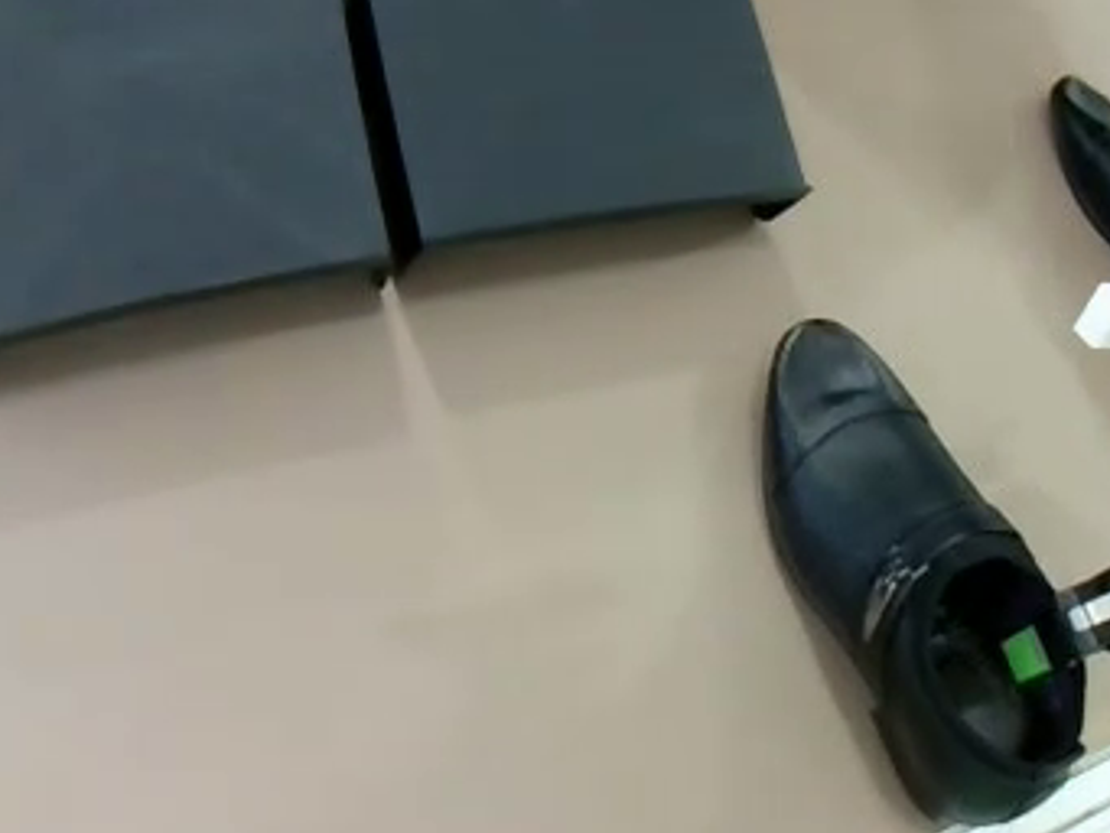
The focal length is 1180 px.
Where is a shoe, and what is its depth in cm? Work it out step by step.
Position in the image: (909, 564)
Edge pixels: (822, 617), (1002, 518)
Size in the image = √((1002 − 822)² + (617 − 518)²) = 205 px
Actual size ≈ 9.8 cm
Depth = focal length × actual size / size in the image = 1180 × 9.8 / 205 = 56.4 cm
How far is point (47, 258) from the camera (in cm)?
45.2
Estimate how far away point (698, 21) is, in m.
0.59
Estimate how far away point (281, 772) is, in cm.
49.2
